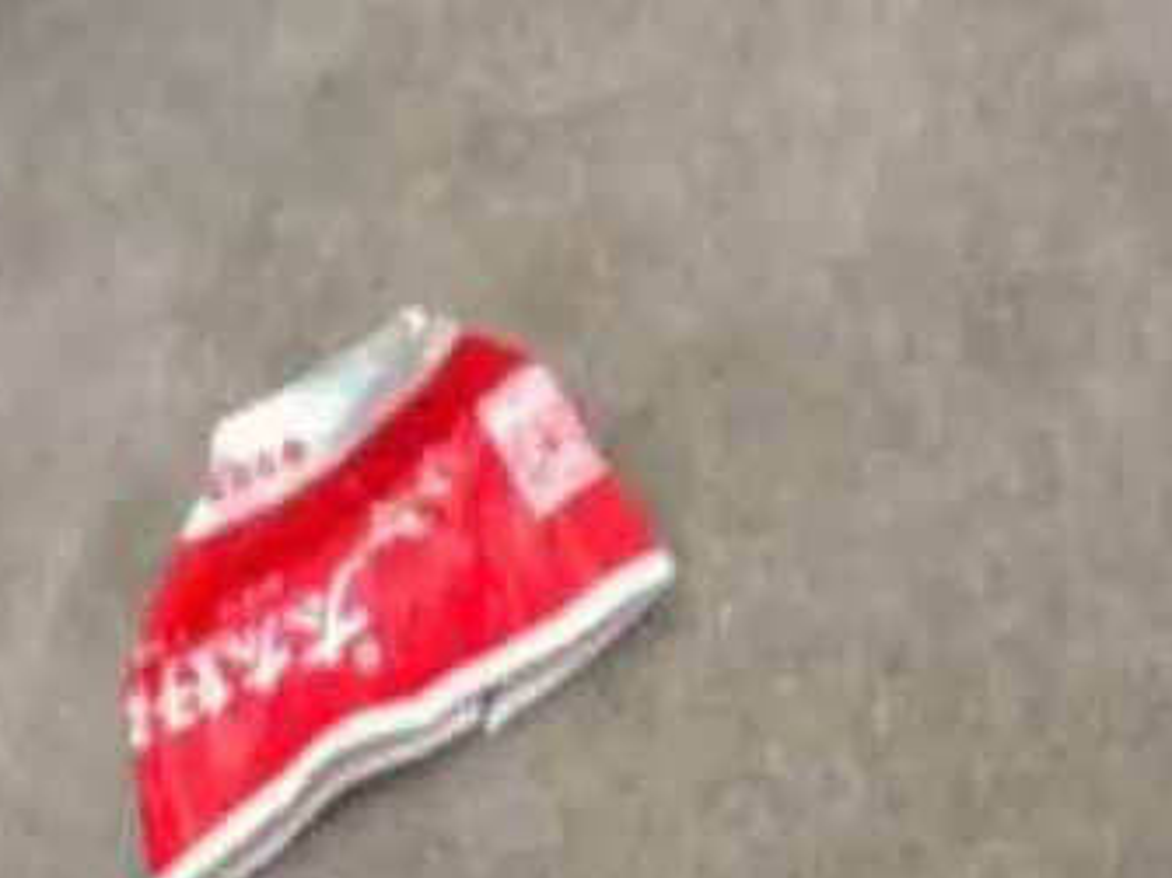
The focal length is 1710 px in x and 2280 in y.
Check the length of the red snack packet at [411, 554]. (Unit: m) Roughly 0.152 meters.
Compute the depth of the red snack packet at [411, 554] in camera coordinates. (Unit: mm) Roughly 513 millimeters.
